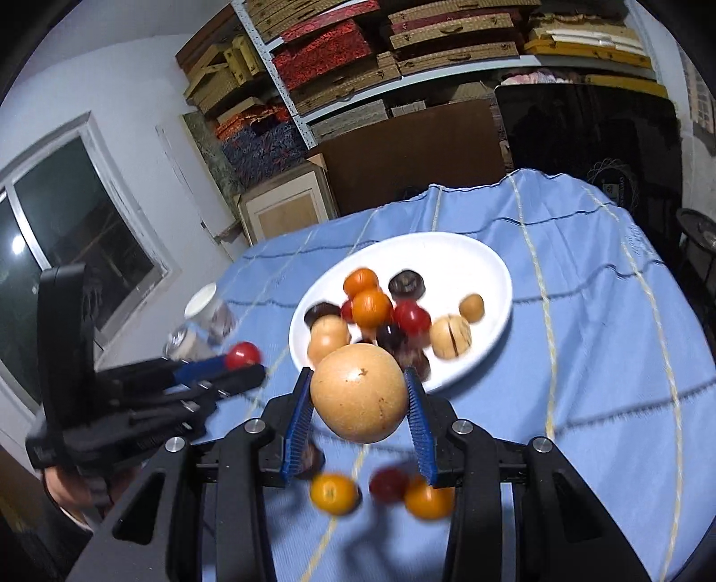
the spot at pixel column 333, row 438 observed depth (inches)	9
estimated depth of the spot at pixel column 293, row 195 (inches)	53
depth of the spot at pixel column 520, row 233 (inches)	14
point-to-point distance the spot at pixel column 293, row 195–the spot at pixel column 223, row 205 (inches)	20
the spot at pixel column 483, row 177 camera range (inches)	41
